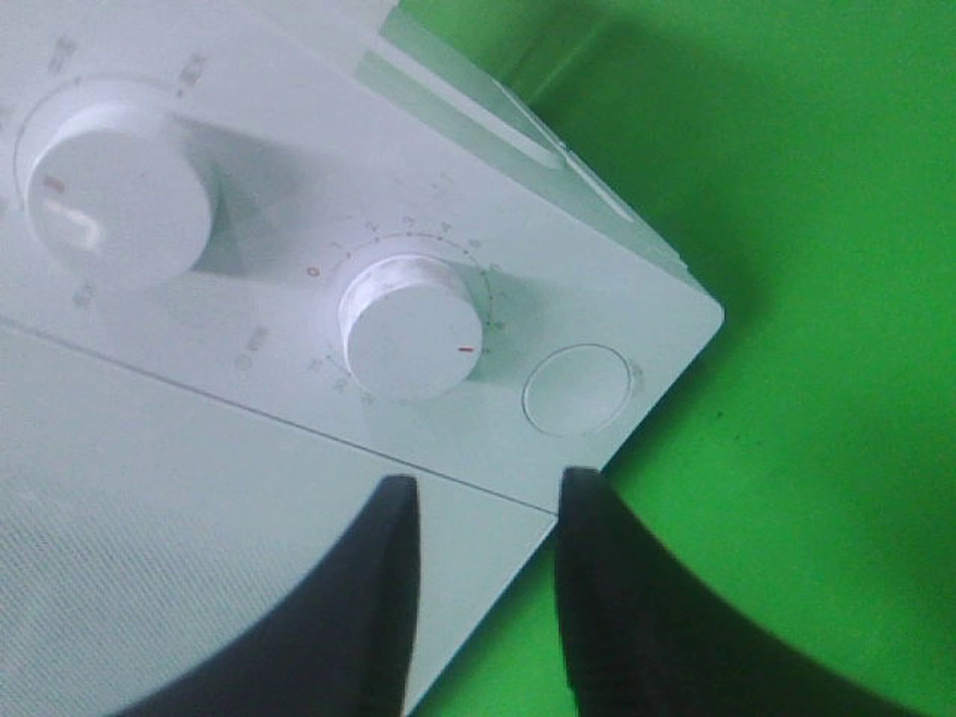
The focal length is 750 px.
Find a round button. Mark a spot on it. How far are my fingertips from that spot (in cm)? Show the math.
Where the fingertips would meet: at (479, 525), depth ≈ 12.0 cm
Round button: at (577, 390), depth ≈ 23.0 cm
Ahead = object depth - fingertip depth = 23.0 - 12.0 = 11.0 cm
Right of the fingertips ≈ 3.0 cm
Down from the fingertips ≈ -1.3 cm
Total distance = √(ahead² + right² + down²) = √(11.0² + 3.0² + (-1.3)²) = 11.5 cm
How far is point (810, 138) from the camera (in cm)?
26.3
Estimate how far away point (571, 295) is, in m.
0.213
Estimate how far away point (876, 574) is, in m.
0.180
